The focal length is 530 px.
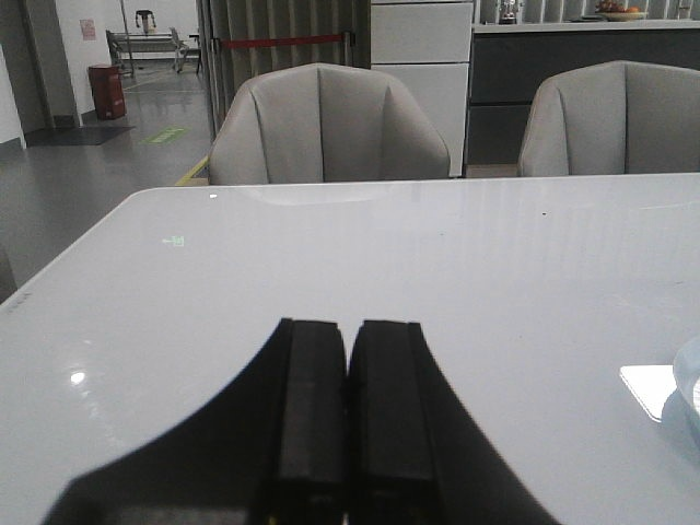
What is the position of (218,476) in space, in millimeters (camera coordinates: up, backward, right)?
(-29, -67, -16)

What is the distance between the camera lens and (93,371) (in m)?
0.438

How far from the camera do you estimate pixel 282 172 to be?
115.6 cm

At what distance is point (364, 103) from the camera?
45.46 inches

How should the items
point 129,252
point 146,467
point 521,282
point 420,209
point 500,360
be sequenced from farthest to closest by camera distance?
point 420,209, point 129,252, point 521,282, point 500,360, point 146,467

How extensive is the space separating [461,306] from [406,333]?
0.420 metres

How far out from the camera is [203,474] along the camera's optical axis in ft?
0.220

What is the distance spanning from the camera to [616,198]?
2.608 ft

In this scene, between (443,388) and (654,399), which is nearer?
(443,388)

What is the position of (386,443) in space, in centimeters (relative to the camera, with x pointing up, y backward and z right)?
(-2.9, -7.7, 0.5)

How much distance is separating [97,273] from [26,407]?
0.229 meters

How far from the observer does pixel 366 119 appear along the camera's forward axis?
3.787ft

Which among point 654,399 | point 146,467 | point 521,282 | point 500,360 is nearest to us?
point 146,467

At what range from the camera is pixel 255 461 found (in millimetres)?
70

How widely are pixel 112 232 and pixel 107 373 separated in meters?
0.336

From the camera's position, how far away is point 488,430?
364 millimetres

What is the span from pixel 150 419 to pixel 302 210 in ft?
1.455

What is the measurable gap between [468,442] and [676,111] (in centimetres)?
119.2

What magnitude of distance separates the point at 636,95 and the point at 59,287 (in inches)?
41.89

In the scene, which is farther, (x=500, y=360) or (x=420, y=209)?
(x=420, y=209)

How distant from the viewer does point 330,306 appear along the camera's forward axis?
52.2 cm

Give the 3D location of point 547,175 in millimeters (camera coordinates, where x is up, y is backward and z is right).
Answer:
(118, -1017, 371)
